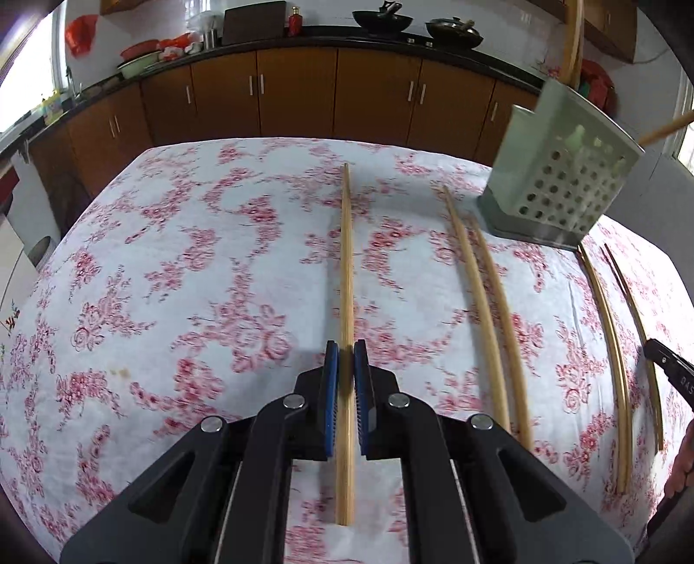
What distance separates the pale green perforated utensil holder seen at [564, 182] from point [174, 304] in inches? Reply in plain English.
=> That's roughly 12 in.
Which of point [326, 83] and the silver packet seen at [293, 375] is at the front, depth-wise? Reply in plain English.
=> The camera can't see the silver packet from here.
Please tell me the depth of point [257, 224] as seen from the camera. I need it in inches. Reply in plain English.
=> Close to 7 in.
